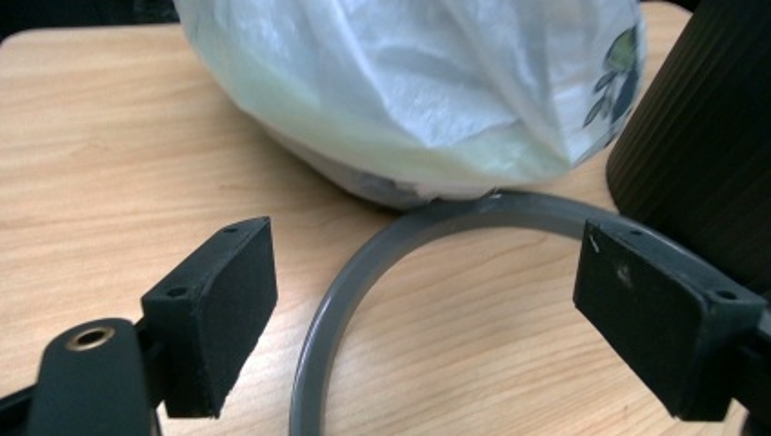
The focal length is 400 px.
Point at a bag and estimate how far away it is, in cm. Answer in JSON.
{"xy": [410, 82], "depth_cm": 15.0}
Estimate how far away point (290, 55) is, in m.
0.157
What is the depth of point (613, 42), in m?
0.131
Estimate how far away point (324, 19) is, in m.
0.149
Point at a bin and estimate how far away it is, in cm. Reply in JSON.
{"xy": [699, 137], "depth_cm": 21.2}
